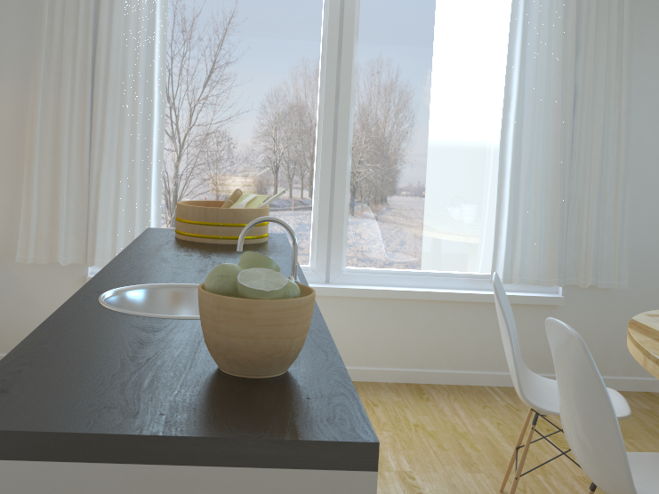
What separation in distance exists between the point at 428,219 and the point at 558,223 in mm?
725

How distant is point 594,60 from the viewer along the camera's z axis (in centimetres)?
449

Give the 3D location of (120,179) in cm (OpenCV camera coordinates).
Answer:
(-114, -37, 424)

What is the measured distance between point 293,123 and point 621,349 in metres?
2.33

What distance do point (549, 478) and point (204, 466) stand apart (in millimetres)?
2715

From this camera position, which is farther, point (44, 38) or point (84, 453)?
point (44, 38)

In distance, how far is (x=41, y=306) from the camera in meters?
4.40

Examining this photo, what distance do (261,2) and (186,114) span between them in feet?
2.55

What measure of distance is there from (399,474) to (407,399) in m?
1.01

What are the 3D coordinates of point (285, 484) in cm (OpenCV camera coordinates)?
(-6, 32, 109)

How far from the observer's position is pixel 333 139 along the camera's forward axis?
457 centimetres

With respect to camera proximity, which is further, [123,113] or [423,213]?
[423,213]

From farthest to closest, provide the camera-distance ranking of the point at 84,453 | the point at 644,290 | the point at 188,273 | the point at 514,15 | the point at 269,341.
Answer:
the point at 644,290 → the point at 514,15 → the point at 188,273 → the point at 269,341 → the point at 84,453

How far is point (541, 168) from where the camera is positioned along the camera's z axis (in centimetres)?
450

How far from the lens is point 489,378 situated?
15.5 ft

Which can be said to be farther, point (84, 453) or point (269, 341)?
point (269, 341)

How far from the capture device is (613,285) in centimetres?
466

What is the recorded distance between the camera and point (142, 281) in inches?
84.5

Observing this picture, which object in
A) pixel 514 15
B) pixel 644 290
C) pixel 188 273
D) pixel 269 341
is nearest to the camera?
pixel 269 341

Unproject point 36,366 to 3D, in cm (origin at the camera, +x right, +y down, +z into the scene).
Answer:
(-49, 20, 132)

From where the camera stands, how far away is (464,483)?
132 inches

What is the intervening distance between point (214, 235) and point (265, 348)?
5.69ft

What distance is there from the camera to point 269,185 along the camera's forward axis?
4543mm
